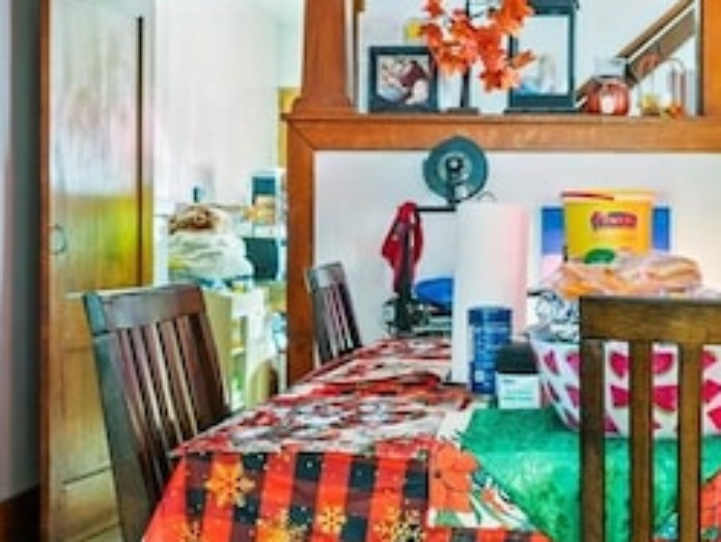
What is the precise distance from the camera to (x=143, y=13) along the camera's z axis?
18.0 ft

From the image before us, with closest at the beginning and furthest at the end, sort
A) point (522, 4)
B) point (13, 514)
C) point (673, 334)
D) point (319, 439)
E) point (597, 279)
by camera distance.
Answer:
point (673, 334) → point (319, 439) → point (597, 279) → point (522, 4) → point (13, 514)

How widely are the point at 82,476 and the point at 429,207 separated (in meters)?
1.81

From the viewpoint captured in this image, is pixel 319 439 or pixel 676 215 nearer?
pixel 319 439

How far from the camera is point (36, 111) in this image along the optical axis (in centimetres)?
508

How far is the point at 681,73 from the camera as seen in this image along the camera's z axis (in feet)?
13.7

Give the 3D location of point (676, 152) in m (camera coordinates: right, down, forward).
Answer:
(1.01, -0.39, 4.02)

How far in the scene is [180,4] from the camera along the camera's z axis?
788 cm

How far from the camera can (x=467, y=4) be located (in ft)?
13.3

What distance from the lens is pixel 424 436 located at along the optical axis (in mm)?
1459

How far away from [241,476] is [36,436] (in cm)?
376

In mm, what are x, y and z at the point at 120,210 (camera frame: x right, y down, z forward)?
(-944, -234, 5374)

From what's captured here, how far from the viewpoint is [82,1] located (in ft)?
16.4

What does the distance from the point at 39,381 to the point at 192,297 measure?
10.1 ft

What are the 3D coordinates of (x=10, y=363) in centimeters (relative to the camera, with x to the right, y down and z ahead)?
(-124, 34, 482)

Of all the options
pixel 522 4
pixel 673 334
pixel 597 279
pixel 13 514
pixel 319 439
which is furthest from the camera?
pixel 13 514

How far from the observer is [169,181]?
7.49 meters

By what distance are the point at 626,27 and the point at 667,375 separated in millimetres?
4896

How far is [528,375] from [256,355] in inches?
208

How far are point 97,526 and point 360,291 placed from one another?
161 cm

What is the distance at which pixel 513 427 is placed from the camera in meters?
1.48

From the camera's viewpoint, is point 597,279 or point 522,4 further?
point 522,4

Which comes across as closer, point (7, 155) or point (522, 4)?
point (522, 4)
